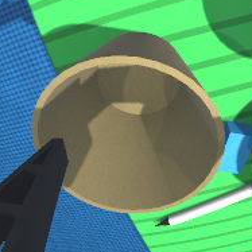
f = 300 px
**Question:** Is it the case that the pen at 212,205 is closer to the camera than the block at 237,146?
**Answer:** No

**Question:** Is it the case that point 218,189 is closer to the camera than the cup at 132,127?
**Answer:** No

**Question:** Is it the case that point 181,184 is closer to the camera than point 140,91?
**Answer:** Yes

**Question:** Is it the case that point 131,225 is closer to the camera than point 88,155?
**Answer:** No

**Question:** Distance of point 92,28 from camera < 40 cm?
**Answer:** Yes

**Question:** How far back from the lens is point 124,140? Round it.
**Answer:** 19 cm

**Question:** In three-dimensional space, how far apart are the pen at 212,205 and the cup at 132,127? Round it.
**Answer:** 11 cm

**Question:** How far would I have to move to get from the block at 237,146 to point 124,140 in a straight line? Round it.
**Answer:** 8 cm

